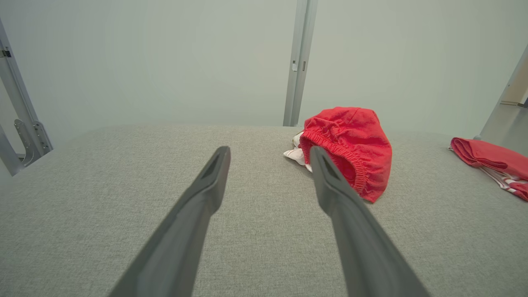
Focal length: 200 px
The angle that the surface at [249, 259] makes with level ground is 0 degrees.
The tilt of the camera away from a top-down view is 57 degrees.
